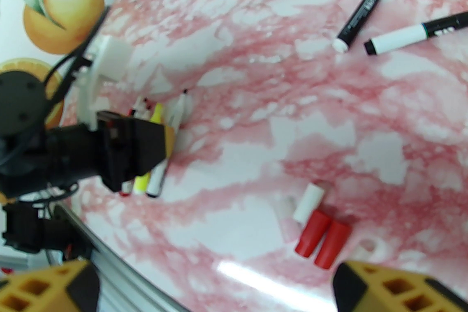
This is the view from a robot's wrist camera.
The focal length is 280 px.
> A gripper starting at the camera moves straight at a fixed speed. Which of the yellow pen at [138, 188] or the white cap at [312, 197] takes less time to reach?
the white cap
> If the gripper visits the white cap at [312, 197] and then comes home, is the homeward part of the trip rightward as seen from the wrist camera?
no
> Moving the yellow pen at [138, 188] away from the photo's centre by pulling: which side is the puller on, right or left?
left
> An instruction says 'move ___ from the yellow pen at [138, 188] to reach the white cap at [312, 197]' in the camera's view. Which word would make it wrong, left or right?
left
